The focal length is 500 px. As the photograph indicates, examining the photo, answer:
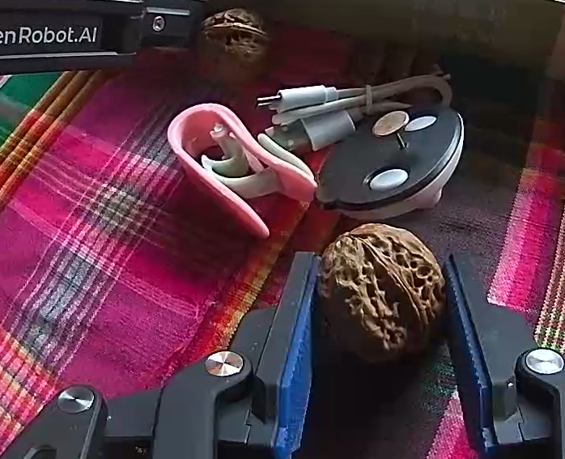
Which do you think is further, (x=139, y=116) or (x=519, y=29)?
(x=139, y=116)

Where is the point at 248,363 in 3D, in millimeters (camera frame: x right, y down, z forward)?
(-6, 23, 84)

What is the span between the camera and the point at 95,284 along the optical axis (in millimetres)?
149

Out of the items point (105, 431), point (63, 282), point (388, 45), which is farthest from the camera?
point (388, 45)

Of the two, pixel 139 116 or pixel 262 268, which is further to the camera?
pixel 139 116

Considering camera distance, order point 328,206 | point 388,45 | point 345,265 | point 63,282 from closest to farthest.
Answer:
point 345,265, point 328,206, point 63,282, point 388,45

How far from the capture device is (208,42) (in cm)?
16.4

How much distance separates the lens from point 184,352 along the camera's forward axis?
0.133 meters

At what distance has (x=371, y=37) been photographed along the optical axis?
174mm

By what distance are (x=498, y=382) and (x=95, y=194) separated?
0.142 meters

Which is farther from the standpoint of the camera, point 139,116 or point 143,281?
point 139,116

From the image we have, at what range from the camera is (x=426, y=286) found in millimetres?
106

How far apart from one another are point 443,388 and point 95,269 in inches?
4.26

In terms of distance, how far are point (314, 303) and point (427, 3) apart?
0.107 meters

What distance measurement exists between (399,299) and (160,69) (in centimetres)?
14.2

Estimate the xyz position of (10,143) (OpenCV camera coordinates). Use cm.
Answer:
(-12.0, -3.1, 19.2)

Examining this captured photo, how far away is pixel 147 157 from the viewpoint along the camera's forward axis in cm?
17.1

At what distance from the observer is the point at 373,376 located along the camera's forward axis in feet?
0.394

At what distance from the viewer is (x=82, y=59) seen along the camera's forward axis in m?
0.111

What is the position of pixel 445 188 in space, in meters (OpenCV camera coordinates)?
(0.048, -0.012, 0.141)

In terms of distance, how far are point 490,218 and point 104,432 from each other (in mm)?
113

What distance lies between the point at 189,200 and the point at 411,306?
0.083m

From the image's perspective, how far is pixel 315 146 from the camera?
152 mm
